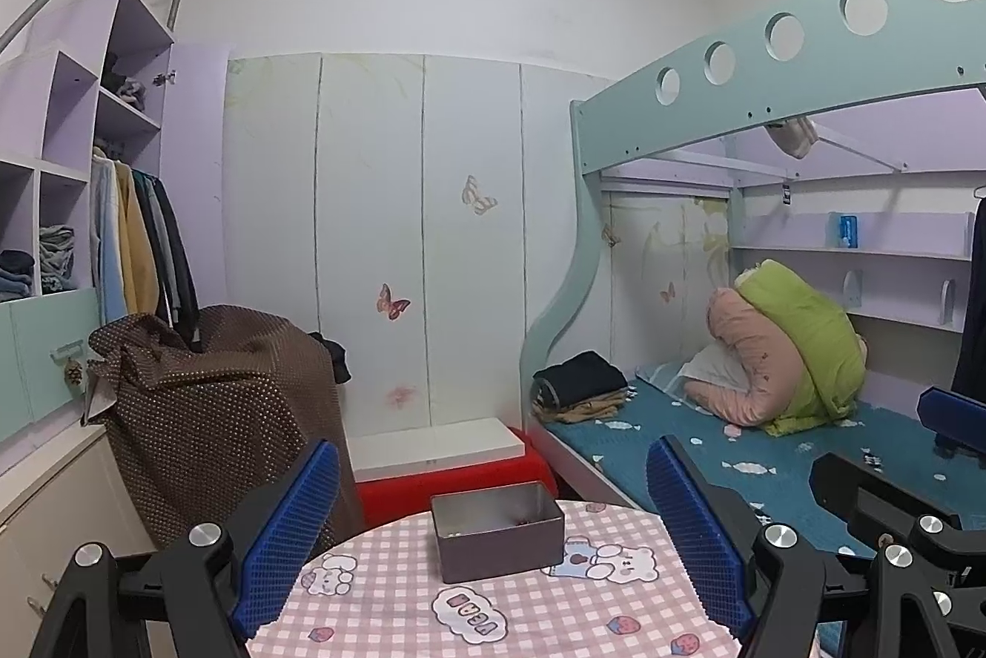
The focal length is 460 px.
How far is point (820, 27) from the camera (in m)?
0.65
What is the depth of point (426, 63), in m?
1.61
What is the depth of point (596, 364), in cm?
175.9
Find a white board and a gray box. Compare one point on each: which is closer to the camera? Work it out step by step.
White board: pixel (471, 96), depth ~ 168.5 cm
Gray box: pixel (496, 532), depth ~ 46.1 cm
Comparison: 46.1 < 168.5
Closer to the camera: gray box
